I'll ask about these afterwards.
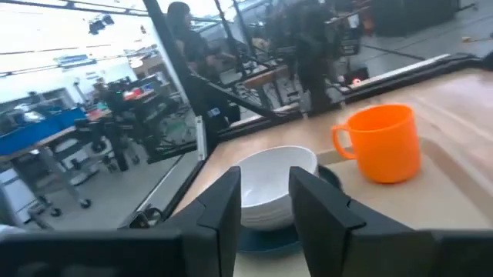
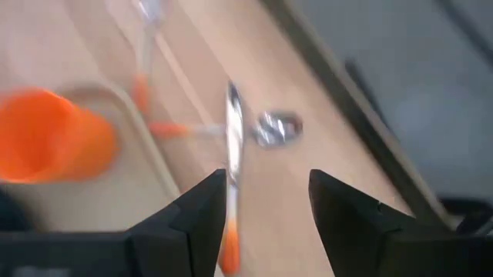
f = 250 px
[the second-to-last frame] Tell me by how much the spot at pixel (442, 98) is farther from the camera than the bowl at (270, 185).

0.4 feet.

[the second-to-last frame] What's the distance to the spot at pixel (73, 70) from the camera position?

12.4 feet.

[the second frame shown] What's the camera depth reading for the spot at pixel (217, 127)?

1.1 feet.

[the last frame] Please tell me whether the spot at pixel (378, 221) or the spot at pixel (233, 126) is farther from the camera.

The spot at pixel (233, 126).

